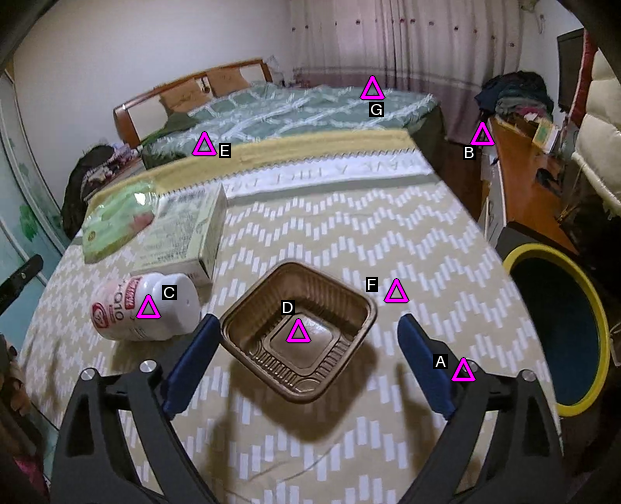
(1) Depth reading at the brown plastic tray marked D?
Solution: ~144 mm
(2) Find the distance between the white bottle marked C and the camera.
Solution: ~116 mm
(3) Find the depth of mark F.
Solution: ~156 mm
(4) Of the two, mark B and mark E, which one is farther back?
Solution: mark B
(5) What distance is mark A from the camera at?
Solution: ~62 mm
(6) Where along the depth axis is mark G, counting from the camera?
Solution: ~2335 mm
